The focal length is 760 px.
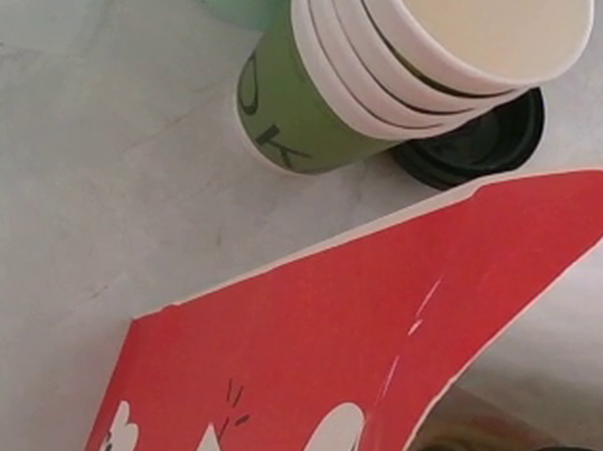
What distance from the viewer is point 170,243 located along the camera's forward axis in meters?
0.335

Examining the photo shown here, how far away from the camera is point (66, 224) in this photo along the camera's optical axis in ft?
1.048

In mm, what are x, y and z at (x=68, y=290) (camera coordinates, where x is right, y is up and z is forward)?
(-93, -26, 314)

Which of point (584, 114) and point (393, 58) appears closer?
point (393, 58)

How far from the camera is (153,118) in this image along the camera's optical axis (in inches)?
13.54

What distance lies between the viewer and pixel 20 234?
31.1 centimetres

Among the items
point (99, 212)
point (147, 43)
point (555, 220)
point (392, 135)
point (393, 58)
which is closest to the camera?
point (555, 220)

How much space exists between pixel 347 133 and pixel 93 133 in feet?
0.381

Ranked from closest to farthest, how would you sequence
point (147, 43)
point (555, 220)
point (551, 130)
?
1. point (555, 220)
2. point (147, 43)
3. point (551, 130)

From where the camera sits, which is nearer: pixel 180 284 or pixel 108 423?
pixel 108 423

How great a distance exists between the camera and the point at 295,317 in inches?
6.40

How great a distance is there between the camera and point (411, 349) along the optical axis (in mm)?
112

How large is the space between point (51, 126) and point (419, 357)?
10.05 inches

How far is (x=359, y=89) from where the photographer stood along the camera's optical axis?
252mm

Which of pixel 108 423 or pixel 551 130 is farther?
pixel 551 130

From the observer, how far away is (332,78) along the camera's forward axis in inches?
10.13

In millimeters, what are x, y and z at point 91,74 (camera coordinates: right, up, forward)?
(-90, 65, 337)

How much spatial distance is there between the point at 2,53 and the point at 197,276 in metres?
0.122

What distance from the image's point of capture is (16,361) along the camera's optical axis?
0.301m

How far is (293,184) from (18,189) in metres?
0.122

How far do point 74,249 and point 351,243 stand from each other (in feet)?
0.645

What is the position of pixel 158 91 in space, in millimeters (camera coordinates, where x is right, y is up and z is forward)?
(-63, 60, 348)

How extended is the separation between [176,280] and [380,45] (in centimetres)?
15.1
